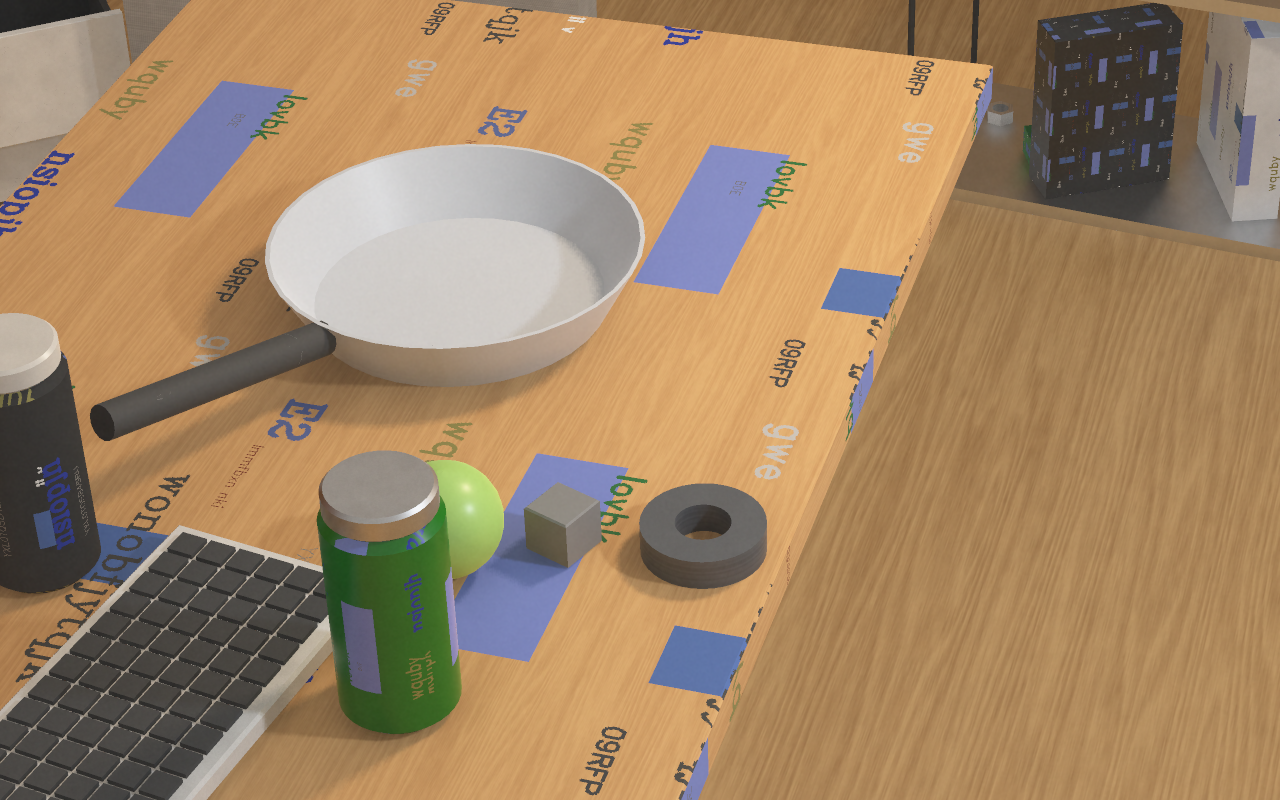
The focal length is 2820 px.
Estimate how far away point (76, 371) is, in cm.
175.7
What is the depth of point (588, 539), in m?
1.589
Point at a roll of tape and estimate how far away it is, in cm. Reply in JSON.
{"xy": [703, 555], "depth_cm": 155.9}
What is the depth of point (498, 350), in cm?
169.7
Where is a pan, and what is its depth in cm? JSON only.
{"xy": [427, 275], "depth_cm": 182.6}
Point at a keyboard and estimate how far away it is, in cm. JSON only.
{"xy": [168, 676], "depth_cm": 149.3}
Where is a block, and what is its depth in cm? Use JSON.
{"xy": [562, 524], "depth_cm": 156.7}
